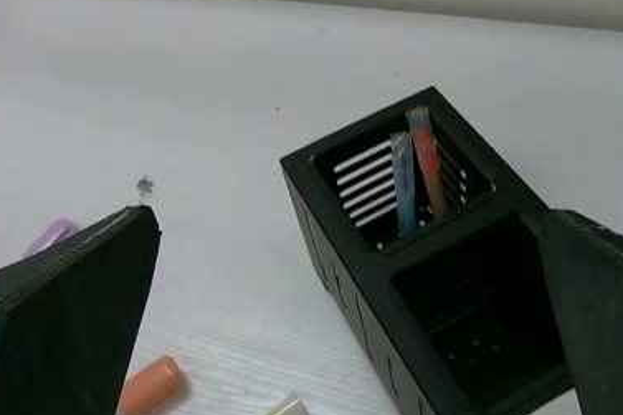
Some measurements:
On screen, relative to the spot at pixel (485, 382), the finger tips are higher.
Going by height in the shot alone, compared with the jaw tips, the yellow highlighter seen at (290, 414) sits lower.
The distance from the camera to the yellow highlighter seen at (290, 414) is 40 centimeters.
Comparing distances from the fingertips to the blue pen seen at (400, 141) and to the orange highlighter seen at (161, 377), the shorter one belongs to the blue pen.
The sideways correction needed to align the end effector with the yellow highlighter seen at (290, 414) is 3 centimeters to the left.
